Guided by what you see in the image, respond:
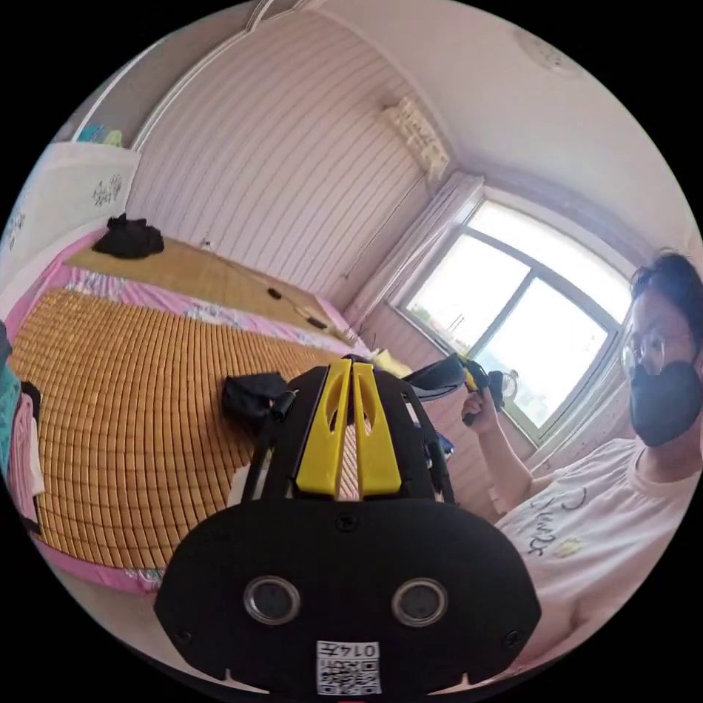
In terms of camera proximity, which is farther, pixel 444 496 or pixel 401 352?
pixel 401 352

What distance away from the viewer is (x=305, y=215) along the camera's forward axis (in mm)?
1446

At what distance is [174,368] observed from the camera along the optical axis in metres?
0.446

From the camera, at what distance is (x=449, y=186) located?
5.495 feet

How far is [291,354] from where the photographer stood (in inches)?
35.96

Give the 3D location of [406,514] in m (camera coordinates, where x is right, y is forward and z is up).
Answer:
(0.015, 0.045, -0.044)

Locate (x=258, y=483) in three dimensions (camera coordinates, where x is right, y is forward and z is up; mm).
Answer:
(-32, 59, -45)

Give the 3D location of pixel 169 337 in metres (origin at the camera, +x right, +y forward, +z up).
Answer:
(-0.567, 0.505, 0.048)

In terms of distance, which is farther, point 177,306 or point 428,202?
point 428,202

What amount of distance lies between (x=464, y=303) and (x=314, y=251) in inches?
58.65

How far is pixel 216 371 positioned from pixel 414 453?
0.647m

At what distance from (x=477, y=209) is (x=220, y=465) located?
3.030m

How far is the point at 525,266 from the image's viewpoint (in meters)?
1.503

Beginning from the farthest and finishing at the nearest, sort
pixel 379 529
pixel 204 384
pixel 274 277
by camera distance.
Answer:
pixel 274 277 > pixel 204 384 > pixel 379 529

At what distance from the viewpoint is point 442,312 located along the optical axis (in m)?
1.980

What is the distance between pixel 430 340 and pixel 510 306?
0.842 metres

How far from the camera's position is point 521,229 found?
5.172 feet

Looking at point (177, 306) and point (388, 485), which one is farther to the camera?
point (177, 306)

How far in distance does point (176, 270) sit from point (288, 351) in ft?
2.436

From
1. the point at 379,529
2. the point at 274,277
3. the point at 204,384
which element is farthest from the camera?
the point at 274,277

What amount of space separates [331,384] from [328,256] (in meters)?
1.953

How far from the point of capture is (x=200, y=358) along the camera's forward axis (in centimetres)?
54.2

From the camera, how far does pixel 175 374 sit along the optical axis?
1.434 ft
